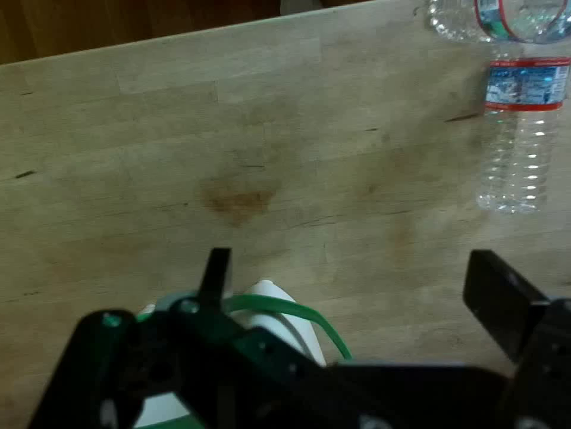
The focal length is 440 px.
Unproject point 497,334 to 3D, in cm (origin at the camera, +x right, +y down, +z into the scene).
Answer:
(6.7, 3.8, 14.2)

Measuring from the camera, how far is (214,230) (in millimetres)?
466

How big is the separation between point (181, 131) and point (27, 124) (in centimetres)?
15.2

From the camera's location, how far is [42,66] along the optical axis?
403 mm

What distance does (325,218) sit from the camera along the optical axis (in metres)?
0.467

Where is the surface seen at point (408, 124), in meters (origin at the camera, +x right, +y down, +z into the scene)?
(0.120, -0.088, 0.435)

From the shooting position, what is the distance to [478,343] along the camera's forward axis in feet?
1.738

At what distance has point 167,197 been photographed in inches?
17.76

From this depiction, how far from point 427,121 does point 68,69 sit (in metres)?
0.347

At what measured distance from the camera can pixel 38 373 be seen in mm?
520

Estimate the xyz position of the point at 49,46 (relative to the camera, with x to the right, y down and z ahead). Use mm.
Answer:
(-615, -439, 1113)

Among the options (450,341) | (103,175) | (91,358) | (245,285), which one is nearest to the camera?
(91,358)

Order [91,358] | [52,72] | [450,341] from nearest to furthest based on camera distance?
[91,358] < [52,72] < [450,341]

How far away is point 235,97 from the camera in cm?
41.9

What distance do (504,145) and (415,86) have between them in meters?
0.106

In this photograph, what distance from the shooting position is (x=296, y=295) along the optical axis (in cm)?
49.7

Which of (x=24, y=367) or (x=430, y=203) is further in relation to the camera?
(x=24, y=367)

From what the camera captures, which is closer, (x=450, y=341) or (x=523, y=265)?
(x=523, y=265)

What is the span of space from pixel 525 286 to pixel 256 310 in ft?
0.988

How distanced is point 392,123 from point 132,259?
309mm

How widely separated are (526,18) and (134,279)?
45.8cm

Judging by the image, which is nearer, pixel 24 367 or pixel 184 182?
pixel 184 182

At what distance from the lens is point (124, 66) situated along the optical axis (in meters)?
0.405
